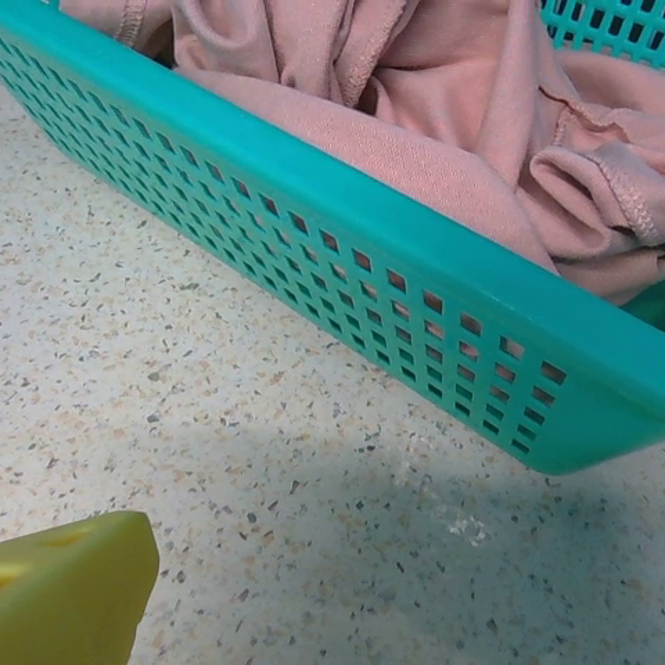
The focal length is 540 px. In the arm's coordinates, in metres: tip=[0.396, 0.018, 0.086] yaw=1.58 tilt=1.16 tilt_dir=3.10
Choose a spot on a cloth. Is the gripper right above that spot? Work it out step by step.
Cloth: at (600, 165)
Spot straight below the gripper: (395, 634)
Offset right in the picture ≈ 0.048 m
Offset up in the picture ≈ 0.095 m
Picture right, in the arm's axes = (cos(yaw), sin(yaw)) = (cos(1.58), sin(1.58)) = (-0.009, 1.000)
Picture up, in the arm's axes = (-sin(yaw), cos(yaw)) = (-1.000, -0.009)
Move = offset right × picture right + offset up × picture up = 0.048 × (-0.009, 1.000) + 0.095 × (-1.000, -0.009) = (-0.095, 0.047) m
New position = tip + move = (0.396, 0.018) + (-0.095, 0.047) = (0.301, 0.065) m
Length of the move = √((-0.095)² + 0.047²) = 0.106 m
Lined up (within 0.02 m)? 0.106 ≥ 0.02, so no
